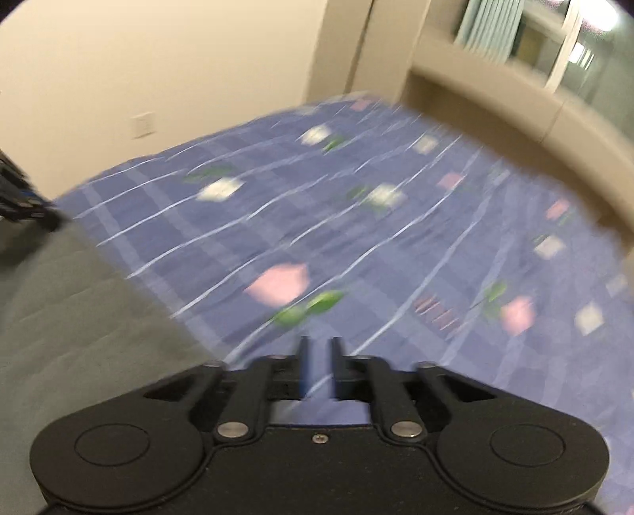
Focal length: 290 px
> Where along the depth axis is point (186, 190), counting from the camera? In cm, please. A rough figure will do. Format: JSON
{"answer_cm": 34}
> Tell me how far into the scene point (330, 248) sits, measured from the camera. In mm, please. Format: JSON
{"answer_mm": 325}
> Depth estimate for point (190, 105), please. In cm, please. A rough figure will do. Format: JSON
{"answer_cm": 102}
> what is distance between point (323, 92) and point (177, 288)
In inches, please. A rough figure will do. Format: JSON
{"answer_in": 61}
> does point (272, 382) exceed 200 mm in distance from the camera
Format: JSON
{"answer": false}
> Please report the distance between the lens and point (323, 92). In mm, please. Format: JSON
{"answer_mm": 1406}
